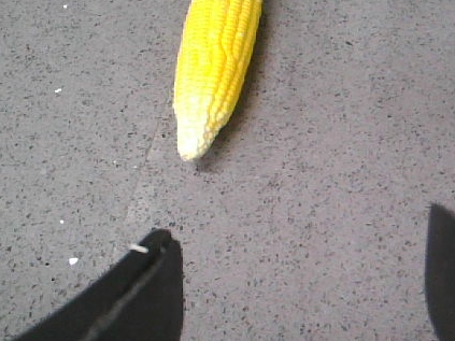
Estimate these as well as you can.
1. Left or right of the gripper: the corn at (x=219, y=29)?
It's left for the corn at (x=219, y=29).
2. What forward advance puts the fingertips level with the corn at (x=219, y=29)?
9.8 in ahead.
